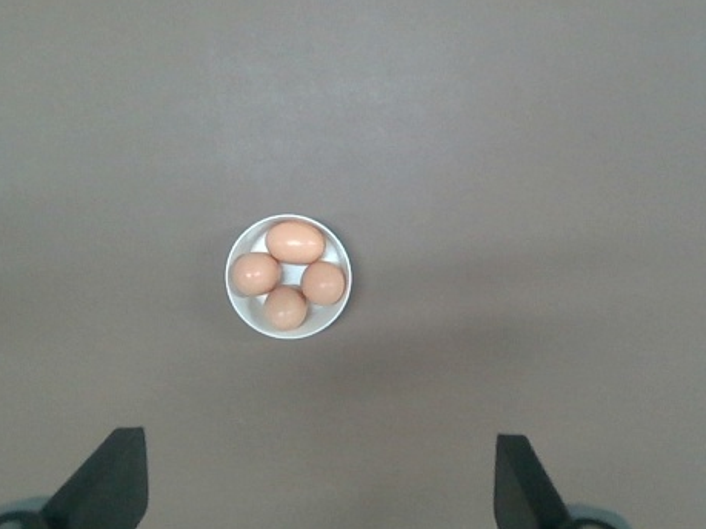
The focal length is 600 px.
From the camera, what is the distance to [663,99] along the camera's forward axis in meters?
0.575

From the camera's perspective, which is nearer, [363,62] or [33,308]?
[363,62]

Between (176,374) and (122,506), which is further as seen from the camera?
(176,374)

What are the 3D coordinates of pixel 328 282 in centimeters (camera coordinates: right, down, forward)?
(-2.3, 1.6, 56.4)

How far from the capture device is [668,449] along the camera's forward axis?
62.6 cm

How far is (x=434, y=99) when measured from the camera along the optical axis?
58.1 centimetres

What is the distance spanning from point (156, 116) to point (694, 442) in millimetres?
650

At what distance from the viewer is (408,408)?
630 mm

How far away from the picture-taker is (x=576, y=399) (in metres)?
0.622

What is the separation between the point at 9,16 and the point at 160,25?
5.95 inches

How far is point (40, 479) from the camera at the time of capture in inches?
25.78

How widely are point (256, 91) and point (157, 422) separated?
0.360 metres

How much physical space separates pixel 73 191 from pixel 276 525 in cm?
41.1

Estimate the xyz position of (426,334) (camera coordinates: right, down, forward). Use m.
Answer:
(0.076, 0.072, 0.618)

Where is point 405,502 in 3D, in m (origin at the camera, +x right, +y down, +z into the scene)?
(0.056, 0.252, 0.644)

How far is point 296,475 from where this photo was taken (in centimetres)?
64.5

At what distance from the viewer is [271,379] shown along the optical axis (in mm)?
631

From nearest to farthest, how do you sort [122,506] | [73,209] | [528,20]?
[122,506] → [528,20] → [73,209]

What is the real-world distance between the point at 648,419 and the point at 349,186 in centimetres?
39.4

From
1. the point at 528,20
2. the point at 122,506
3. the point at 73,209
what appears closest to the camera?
the point at 122,506

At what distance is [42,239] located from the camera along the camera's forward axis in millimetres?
615

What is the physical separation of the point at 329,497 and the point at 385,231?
0.290 m

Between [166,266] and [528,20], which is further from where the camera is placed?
[166,266]
